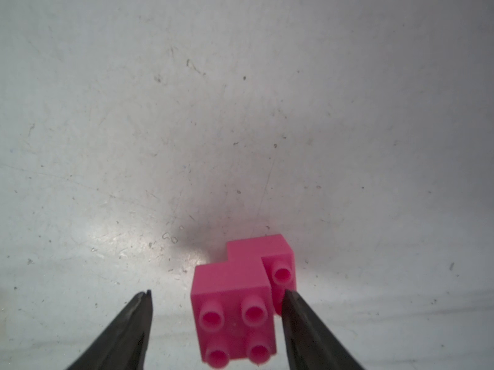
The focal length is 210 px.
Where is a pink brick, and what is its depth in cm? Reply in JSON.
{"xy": [230, 294], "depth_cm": 7.9}
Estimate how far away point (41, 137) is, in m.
0.106
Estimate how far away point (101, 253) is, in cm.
11.9
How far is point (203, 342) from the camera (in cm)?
8.3
